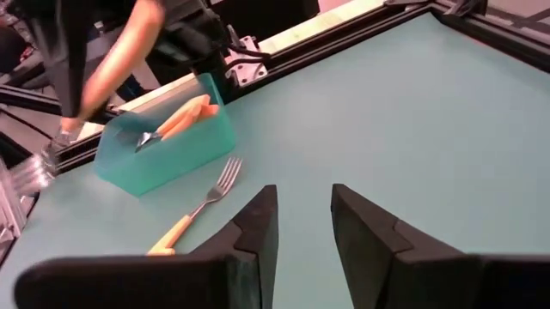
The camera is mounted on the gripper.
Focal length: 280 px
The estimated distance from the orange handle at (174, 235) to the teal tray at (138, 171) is 11.9 cm.
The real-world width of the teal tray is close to 18.9 cm.
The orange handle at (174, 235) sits 30.7 cm from the camera.
